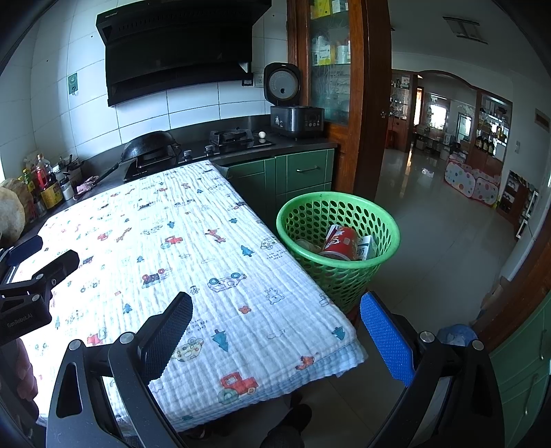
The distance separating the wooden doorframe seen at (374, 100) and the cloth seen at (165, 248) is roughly 119 centimetres.
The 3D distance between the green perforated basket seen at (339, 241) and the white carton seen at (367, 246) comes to 9 centimetres.
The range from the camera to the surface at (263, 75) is 106 centimetres.
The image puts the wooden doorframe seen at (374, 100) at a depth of 89 centimetres.
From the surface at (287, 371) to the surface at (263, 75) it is 144 centimetres.
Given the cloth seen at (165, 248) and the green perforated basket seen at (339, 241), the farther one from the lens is the green perforated basket.
